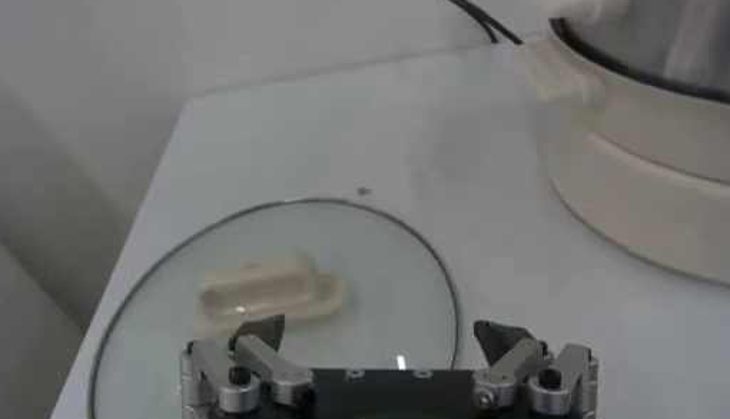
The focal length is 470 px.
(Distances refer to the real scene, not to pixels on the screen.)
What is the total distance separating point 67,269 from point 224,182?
1.744 feet

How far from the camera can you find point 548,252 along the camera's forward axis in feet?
1.284

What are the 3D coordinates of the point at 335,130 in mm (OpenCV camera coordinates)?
(-36, -95, 570)

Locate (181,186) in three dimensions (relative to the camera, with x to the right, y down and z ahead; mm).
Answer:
(-208, -26, 526)

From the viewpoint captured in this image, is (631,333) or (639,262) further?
(639,262)

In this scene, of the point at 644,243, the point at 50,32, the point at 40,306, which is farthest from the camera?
the point at 40,306

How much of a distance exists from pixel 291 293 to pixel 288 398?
0.628 feet

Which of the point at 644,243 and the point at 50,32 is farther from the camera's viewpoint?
the point at 50,32

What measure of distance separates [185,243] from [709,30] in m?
0.428

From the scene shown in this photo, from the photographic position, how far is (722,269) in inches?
13.16

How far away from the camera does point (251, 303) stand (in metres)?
0.337

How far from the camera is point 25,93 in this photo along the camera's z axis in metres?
0.636

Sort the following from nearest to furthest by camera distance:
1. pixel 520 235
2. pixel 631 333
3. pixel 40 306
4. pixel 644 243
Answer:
1. pixel 631 333
2. pixel 644 243
3. pixel 520 235
4. pixel 40 306

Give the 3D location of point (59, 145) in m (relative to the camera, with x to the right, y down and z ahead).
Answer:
(-0.458, -0.097, 0.692)

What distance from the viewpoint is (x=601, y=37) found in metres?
0.311

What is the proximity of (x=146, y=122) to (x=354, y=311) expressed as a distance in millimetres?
497

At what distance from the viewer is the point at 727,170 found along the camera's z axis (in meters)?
0.293

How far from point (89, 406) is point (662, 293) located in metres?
0.424

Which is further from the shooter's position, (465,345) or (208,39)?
(208,39)

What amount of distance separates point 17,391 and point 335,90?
603 millimetres

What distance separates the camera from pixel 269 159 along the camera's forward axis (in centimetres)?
54.1

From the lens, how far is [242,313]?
337 millimetres

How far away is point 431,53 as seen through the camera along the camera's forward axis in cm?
68.3
